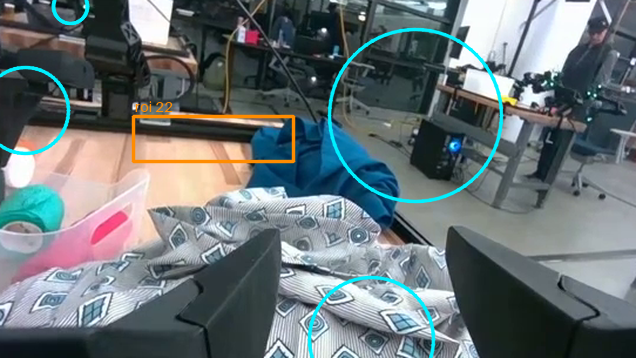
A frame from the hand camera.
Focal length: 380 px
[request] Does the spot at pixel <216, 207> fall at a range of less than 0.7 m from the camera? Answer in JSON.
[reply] {"value": true}
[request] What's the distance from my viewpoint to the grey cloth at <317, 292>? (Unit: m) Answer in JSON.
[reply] {"value_m": 0.3}
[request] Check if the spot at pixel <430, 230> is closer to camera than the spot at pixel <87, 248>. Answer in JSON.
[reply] {"value": false}
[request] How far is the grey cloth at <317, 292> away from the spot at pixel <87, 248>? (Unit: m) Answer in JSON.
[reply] {"value_m": 0.2}
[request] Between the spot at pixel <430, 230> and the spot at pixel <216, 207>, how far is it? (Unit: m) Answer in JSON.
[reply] {"value_m": 2.2}
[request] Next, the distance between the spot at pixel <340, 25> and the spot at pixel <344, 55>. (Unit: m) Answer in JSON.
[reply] {"value_m": 0.3}
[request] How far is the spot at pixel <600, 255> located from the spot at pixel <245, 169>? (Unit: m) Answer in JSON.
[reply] {"value_m": 2.8}
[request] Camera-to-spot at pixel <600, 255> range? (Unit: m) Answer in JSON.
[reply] {"value_m": 2.5}
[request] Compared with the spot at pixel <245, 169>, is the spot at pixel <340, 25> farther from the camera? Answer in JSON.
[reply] {"value": true}
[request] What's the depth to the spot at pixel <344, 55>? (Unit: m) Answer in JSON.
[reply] {"value_m": 3.6}
